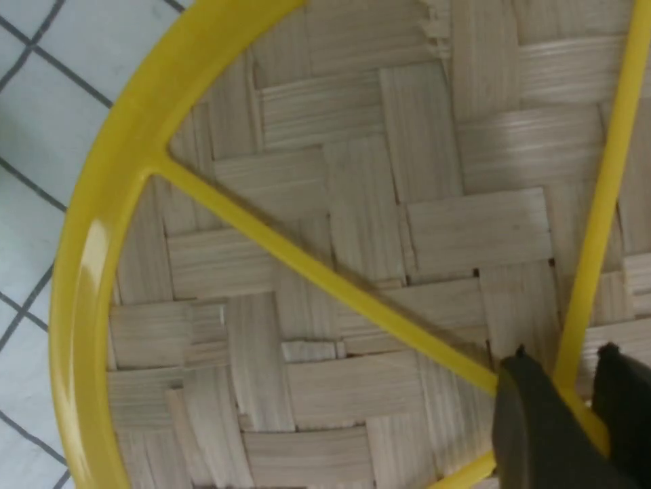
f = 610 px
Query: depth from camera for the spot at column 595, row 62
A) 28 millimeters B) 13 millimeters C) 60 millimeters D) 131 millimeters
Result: D
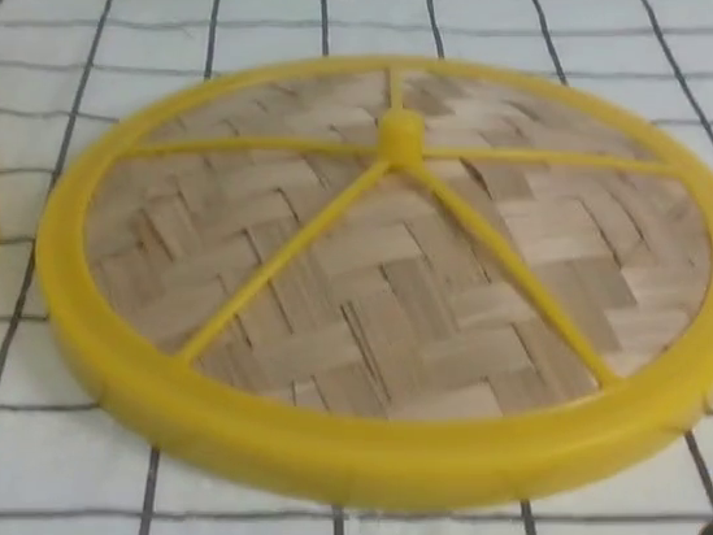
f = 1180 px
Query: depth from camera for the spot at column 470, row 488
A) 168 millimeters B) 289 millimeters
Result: B
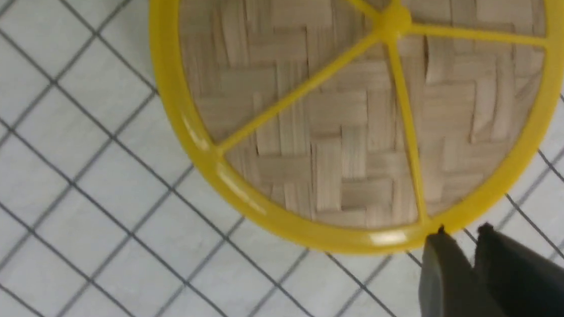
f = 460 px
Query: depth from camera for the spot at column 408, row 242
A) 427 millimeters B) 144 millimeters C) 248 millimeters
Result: C
